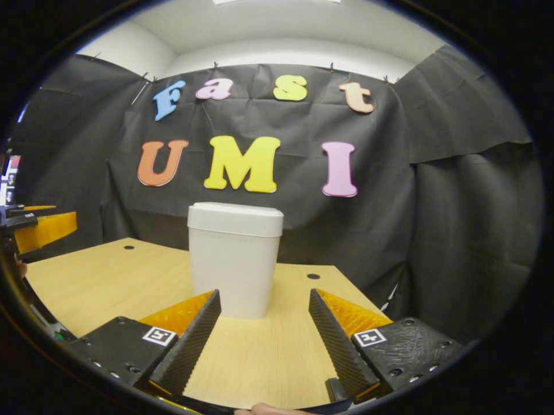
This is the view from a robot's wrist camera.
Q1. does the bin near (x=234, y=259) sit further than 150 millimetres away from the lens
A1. Yes

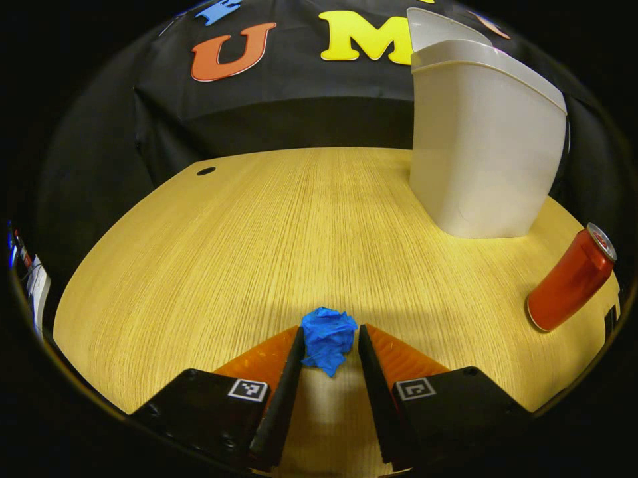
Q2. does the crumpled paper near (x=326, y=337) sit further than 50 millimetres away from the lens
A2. Yes

